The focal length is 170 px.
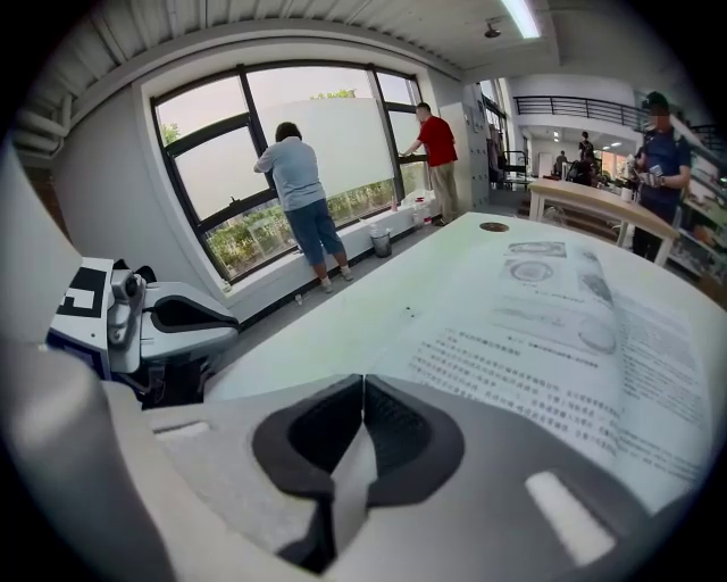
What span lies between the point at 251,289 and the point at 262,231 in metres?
0.67

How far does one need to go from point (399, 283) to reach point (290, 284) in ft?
5.56

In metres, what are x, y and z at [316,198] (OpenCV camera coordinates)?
(-0.401, -0.777, 1.274)

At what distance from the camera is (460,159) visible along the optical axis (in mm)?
2068

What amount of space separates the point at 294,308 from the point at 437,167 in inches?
100.15

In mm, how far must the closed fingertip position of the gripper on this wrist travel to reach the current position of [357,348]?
49

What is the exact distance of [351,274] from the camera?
1.85 m

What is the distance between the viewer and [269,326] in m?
1.52

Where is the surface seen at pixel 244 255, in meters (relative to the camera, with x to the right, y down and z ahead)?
(-1.323, -0.416, 1.636)

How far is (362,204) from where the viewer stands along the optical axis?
2259mm

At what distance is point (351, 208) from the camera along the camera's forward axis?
2.19m

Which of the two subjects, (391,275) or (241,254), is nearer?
(391,275)

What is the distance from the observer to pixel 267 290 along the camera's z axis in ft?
5.19

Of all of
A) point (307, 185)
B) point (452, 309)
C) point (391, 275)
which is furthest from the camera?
point (307, 185)

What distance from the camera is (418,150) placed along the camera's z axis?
231.6cm

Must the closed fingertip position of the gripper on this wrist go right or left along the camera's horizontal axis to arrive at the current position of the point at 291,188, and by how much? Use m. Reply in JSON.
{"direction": "left", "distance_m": 0.568}

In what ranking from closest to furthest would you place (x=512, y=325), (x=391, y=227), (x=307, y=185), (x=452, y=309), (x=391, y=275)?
(x=512, y=325) → (x=452, y=309) → (x=391, y=275) → (x=307, y=185) → (x=391, y=227)

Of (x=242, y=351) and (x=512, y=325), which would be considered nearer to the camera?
(x=512, y=325)

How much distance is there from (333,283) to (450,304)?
1746 millimetres

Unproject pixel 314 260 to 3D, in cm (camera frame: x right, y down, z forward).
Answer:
(-47.1, -29.6, 152.5)

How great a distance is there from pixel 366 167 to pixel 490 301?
2490mm

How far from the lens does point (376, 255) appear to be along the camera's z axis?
212.6 cm

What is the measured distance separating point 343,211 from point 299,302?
52.34 inches

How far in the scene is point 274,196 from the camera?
1528 millimetres

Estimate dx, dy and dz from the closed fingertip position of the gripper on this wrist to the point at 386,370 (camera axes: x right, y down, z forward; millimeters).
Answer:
(24, 9, 25)

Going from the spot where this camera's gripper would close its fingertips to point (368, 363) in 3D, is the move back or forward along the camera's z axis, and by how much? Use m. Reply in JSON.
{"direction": "forward", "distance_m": 0.034}

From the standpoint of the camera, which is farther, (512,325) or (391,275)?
(391,275)
